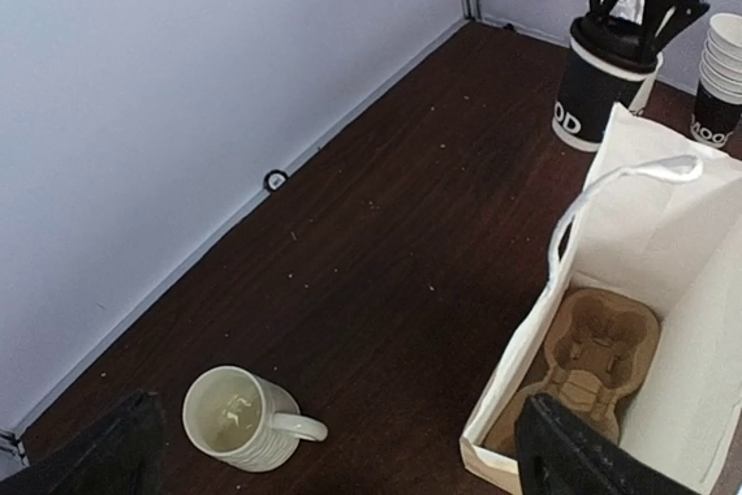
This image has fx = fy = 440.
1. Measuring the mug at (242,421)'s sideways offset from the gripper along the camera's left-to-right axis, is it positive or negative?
negative
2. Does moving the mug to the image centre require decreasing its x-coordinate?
no
